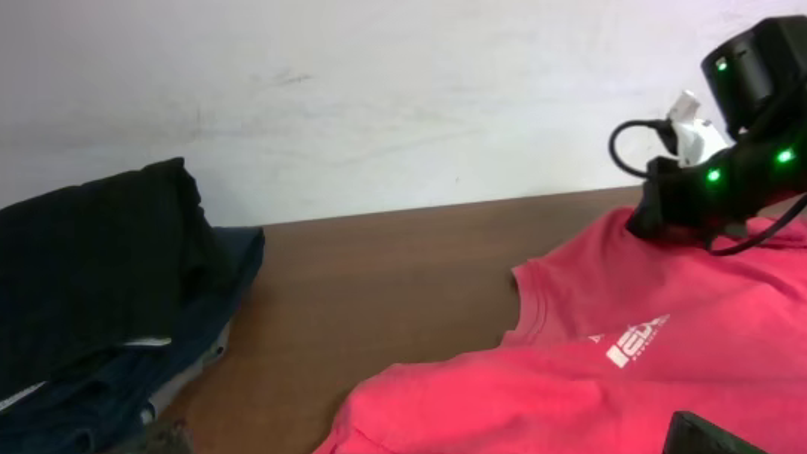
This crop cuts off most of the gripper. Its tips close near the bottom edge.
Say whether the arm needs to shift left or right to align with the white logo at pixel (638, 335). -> right
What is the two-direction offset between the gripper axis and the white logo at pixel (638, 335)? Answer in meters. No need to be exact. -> right 0.16 meters, down 0.14 meters
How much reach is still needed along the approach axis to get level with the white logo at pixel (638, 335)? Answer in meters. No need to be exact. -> about 0.25 meters
